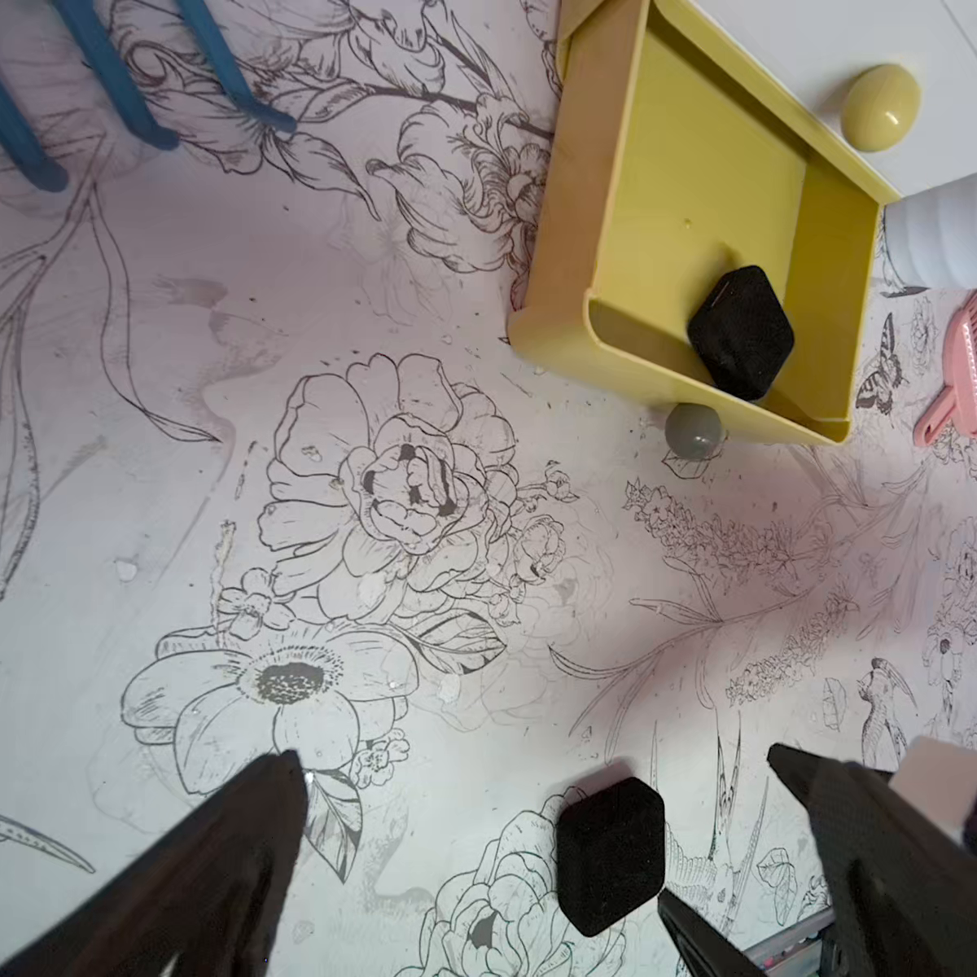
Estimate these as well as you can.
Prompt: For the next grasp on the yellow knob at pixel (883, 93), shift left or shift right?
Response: Right.

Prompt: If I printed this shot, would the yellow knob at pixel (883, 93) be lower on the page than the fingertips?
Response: No.

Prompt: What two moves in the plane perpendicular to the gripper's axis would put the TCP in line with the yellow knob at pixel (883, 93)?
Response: Right: 12.7 centimetres, up: 11.8 centimetres.

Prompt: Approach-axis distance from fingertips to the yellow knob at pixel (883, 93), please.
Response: 19.5 centimetres.

